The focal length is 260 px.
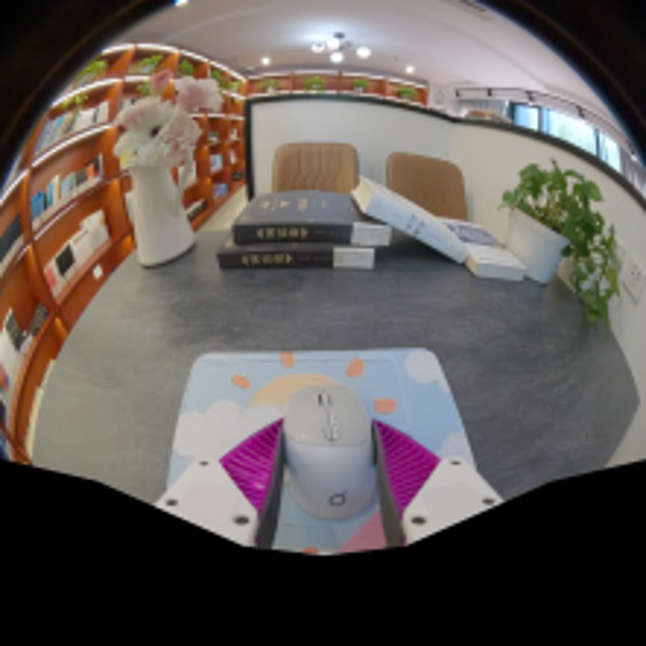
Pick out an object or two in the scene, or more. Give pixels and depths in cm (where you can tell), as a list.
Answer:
- white vase (159,179): 31.0 cm
- wooden bookshelf (62,217)
- green leafy potted plant (565,226)
- grey table (144,363): 23.4 cm

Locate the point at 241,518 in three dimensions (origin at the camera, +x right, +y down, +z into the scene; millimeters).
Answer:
(-27, 64, 62)

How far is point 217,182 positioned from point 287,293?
398.0cm

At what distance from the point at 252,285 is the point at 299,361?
5.86 inches

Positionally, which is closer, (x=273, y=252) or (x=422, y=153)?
(x=273, y=252)

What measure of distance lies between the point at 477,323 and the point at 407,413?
0.585ft

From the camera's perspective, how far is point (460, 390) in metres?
0.223

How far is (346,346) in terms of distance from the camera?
26.5cm

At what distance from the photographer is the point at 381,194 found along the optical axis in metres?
0.336

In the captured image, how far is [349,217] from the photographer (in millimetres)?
366

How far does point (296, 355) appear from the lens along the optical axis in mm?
252

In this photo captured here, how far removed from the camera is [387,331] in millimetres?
281

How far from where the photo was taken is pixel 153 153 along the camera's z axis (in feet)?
0.796

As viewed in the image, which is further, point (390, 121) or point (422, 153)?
point (422, 153)

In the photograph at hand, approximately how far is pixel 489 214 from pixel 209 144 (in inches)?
118.21

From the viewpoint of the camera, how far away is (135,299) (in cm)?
31.8

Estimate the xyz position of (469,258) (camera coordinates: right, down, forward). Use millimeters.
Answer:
(260, -115, 392)

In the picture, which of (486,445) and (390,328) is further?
(390,328)
